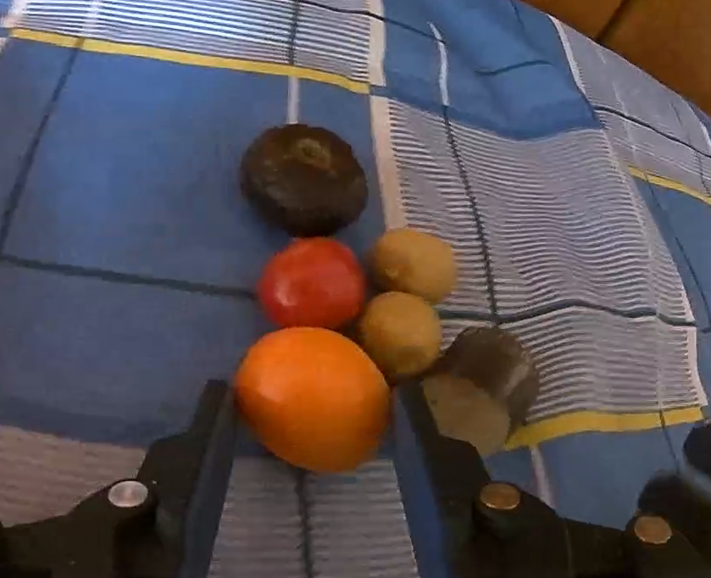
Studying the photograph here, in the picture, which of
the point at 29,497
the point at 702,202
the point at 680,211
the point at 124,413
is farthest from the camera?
the point at 702,202

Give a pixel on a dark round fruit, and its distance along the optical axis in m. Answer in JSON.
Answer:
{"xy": [305, 179], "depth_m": 0.166}

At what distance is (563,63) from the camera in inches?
12.19

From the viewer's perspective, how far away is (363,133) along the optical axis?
0.214 metres

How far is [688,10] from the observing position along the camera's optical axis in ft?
1.194

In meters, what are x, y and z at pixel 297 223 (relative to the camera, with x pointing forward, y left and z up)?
(0.167, 0.019, 0.021)

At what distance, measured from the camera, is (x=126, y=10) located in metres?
0.196

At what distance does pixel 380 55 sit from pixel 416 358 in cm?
15.9

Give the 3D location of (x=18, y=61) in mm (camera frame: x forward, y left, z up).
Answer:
(164, 136, 92)

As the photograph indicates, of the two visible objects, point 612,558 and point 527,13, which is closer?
point 612,558

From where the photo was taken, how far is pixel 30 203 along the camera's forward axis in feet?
0.465

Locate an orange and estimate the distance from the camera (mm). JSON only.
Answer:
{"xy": [313, 397], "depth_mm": 117}

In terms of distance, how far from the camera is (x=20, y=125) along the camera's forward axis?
0.152 m

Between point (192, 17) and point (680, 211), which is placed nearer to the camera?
point (192, 17)

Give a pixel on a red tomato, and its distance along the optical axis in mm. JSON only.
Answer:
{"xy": [312, 283], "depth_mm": 146}

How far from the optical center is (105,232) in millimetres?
149

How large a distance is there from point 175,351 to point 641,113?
359 mm

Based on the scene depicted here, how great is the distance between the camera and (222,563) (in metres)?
0.116

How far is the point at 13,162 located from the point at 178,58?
0.283 feet

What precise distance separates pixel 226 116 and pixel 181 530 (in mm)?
160
